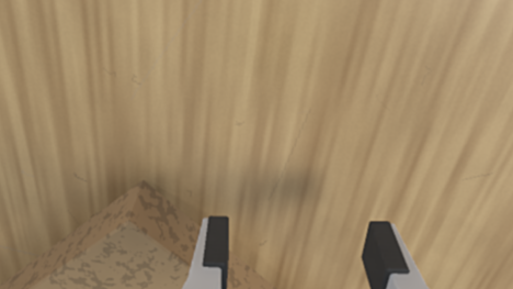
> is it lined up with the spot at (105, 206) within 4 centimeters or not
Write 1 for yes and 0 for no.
0
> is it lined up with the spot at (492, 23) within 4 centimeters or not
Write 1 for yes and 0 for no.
0
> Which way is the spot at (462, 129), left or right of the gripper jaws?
Right
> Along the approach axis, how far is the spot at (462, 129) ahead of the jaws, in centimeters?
Approximately 2.5 centimeters
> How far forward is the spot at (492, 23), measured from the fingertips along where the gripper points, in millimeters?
Approximately 24 millimeters
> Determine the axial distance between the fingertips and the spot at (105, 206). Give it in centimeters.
Approximately 2.7 centimeters
